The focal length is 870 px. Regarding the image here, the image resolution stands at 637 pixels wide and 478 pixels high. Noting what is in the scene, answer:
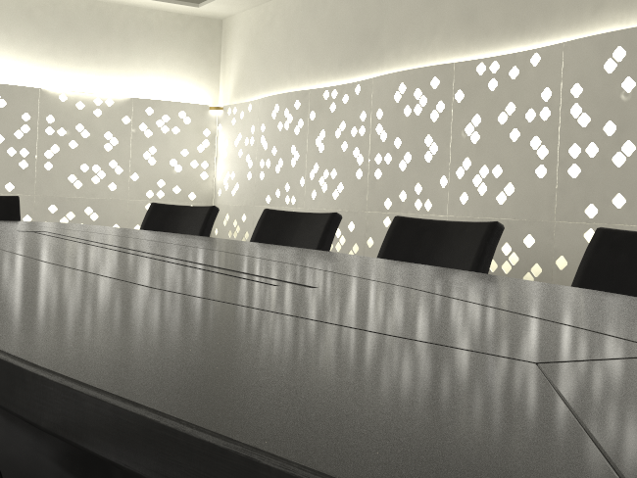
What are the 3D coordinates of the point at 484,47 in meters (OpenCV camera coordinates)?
(0.69, -0.80, 3.66)

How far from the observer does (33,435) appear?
129cm

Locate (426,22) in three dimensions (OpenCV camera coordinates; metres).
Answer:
(0.49, -0.99, 3.99)

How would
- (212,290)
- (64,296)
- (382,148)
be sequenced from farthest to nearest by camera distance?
(382,148)
(212,290)
(64,296)

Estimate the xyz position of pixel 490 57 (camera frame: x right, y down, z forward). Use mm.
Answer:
(693, -736, 3556)

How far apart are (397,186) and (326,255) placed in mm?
2022

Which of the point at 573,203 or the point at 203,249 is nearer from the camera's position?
the point at 203,249

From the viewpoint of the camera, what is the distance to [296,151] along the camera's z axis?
4.84m

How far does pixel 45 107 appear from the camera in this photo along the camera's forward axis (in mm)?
5146

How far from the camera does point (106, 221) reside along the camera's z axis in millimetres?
5375

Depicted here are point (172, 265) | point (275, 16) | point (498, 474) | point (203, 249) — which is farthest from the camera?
point (275, 16)

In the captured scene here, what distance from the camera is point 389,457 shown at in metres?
0.41

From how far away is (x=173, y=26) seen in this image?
18.7 feet

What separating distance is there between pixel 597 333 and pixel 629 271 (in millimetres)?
923

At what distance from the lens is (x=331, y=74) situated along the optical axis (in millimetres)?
4671

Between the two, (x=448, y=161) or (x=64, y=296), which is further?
(x=448, y=161)

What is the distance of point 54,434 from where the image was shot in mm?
545

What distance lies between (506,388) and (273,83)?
4.76 meters

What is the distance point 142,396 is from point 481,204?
3131mm

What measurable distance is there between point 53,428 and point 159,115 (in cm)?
512

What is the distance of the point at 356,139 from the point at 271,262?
270cm

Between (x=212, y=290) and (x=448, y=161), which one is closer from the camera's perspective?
(x=212, y=290)

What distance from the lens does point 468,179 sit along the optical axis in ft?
11.9
